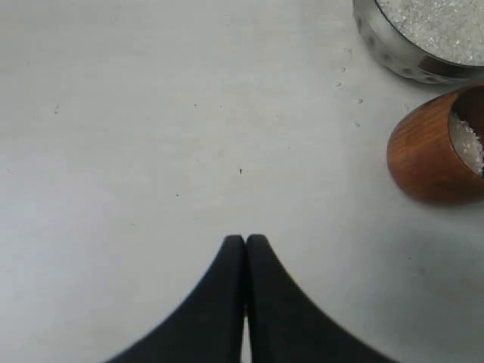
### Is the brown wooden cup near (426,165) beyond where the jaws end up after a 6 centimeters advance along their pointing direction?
yes

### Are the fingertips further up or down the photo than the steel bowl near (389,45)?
In the photo, the fingertips appear further down.

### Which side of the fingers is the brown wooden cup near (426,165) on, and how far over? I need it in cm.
For the brown wooden cup near (426,165): 11.4 centimeters right.

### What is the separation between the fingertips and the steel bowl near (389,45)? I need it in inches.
My estimate: 8.1 inches.

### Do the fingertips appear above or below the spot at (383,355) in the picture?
In the picture, the fingertips are above the spot at (383,355).

